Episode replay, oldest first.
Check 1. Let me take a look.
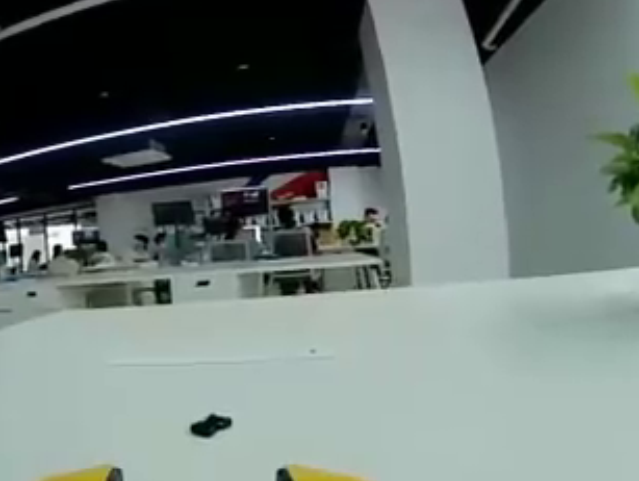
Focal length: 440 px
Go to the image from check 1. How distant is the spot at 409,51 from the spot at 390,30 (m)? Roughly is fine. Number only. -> 0.2
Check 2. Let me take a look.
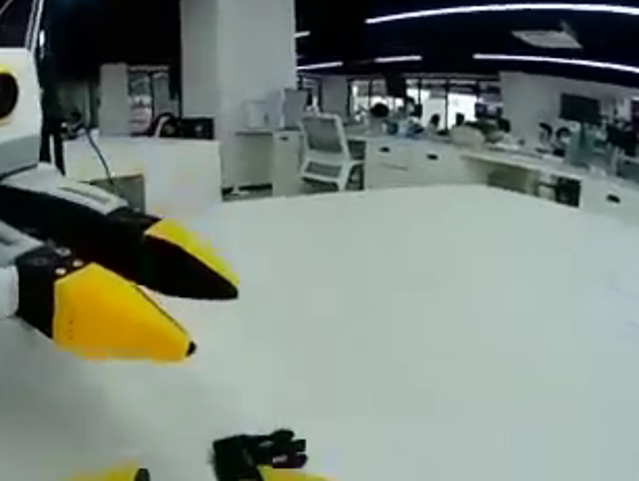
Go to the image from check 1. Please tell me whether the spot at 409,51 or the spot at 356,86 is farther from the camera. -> spot at 356,86
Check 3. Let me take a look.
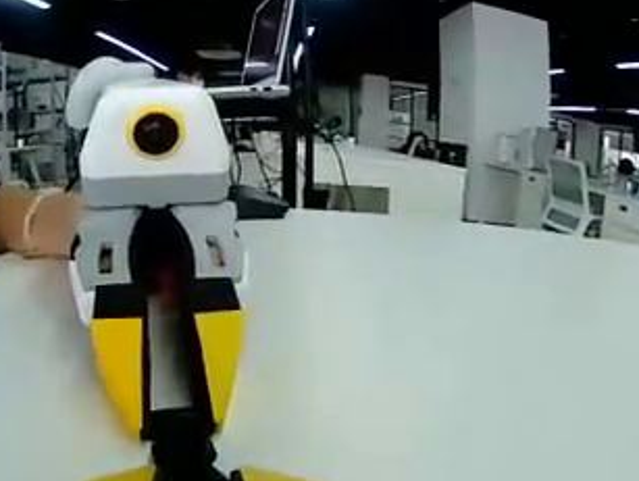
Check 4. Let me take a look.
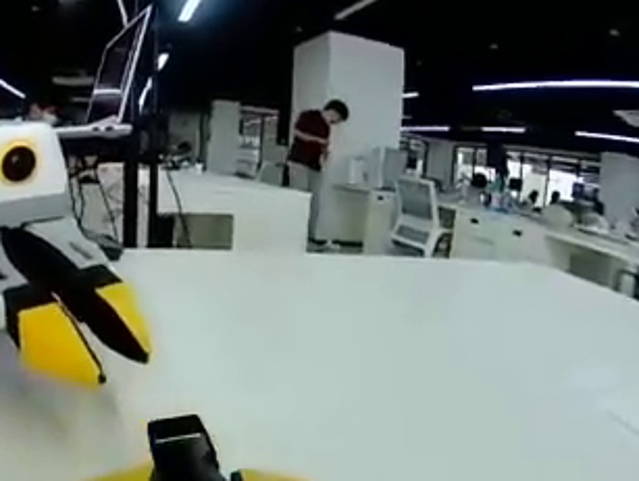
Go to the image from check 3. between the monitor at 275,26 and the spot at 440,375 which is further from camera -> monitor at 275,26
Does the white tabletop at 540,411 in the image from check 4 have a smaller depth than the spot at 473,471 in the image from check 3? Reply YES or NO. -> NO
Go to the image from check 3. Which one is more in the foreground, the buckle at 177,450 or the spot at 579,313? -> buckle at 177,450
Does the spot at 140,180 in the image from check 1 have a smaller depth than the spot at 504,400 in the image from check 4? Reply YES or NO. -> NO
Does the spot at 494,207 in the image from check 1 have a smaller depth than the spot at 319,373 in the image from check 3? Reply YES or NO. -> NO
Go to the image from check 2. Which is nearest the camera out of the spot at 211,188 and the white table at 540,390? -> white table at 540,390
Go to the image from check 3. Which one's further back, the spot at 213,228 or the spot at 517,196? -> spot at 517,196
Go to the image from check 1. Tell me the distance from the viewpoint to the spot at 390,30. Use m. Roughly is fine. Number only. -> 3.1
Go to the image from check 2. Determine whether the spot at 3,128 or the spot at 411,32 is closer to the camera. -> spot at 3,128
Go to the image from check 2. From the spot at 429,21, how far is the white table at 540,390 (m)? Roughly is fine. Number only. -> 5.9
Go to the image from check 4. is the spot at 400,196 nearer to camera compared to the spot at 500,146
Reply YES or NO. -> YES
